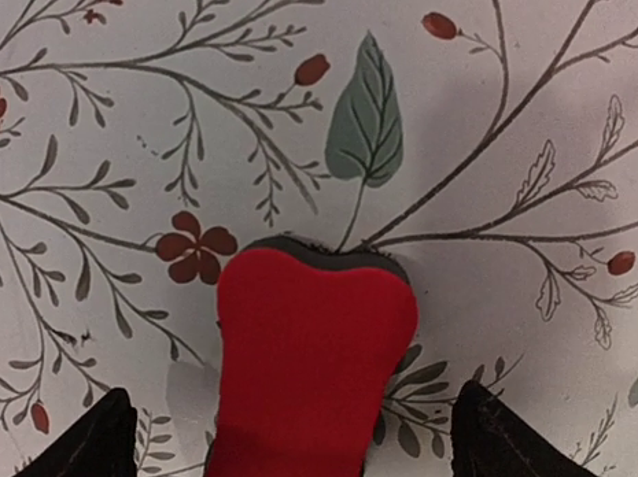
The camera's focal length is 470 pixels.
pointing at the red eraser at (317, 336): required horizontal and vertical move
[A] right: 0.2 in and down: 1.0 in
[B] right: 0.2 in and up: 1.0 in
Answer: [B]
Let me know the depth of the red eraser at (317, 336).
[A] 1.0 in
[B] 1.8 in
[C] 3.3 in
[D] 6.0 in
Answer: [C]
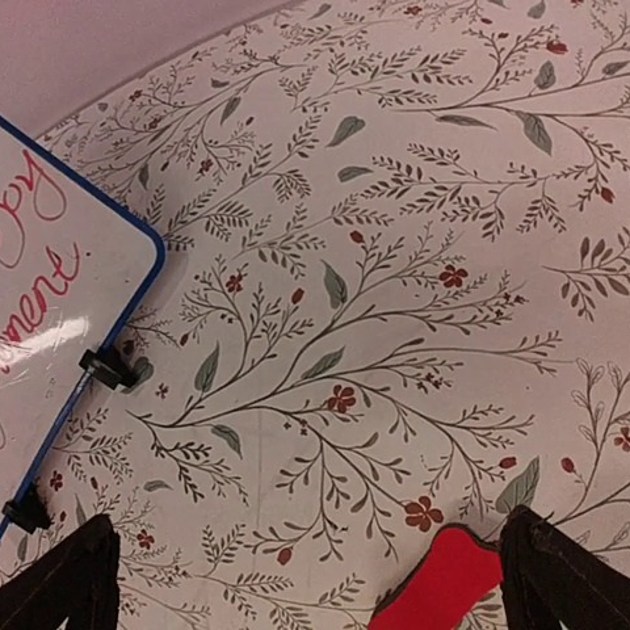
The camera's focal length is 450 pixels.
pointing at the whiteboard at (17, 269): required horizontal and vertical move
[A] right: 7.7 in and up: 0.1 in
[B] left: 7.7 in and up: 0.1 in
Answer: [B]
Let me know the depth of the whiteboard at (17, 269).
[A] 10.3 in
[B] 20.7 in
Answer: [A]
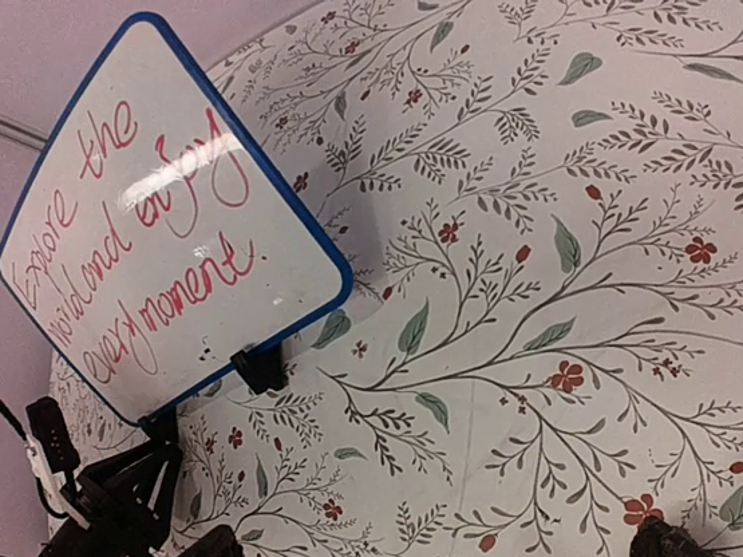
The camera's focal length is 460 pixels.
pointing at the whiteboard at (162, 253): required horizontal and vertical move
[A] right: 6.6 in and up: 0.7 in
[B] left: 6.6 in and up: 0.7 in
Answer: [B]
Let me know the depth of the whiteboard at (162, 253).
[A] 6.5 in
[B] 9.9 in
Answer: [B]
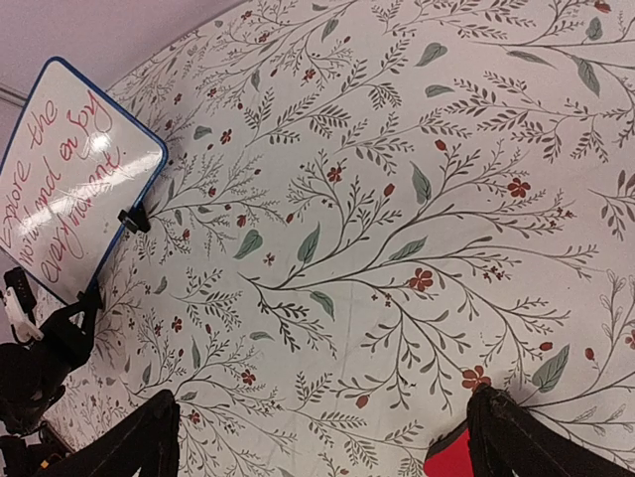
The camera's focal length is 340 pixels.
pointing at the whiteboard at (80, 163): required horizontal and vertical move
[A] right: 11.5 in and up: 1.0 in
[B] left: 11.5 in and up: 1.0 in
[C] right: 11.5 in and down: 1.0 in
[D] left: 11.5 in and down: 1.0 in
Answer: [B]
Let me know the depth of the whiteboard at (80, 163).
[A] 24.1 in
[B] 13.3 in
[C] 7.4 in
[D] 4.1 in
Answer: [B]
